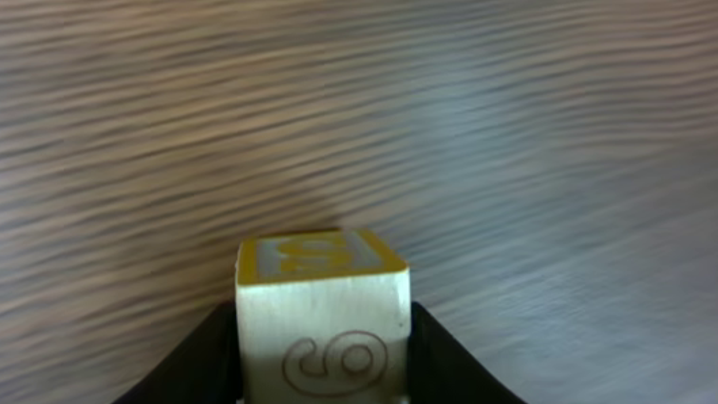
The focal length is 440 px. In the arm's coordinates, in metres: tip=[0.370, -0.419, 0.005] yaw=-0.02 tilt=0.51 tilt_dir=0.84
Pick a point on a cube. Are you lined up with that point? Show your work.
Cube: pixel (325, 293)
Spot straight below the gripper: (322, 324)
Offset right in the picture ≈ -0.006 m
Offset up in the picture ≈ 0.014 m
Picture right, in the arm's axes = (cos(yaw), sin(yaw)) = (cos(-0.02), sin(-0.02)) = (1.000, -0.020)
Picture up, in the arm's axes = (-sin(yaw), cos(yaw)) = (0.020, 1.000)
Move = offset right × picture right + offset up × picture up = -0.006 × (1.000, -0.020) + 0.014 × (0.020, 1.000) = (-0.006, 0.014) m
Target = tip + move = (0.370, -0.419) + (-0.006, 0.014) = (0.364, -0.405) m
Length of the move = √((-0.006)² + 0.014²) = 0.015 m
Lined up (within 0.02 m)? 0.015 < 0.02, so yes
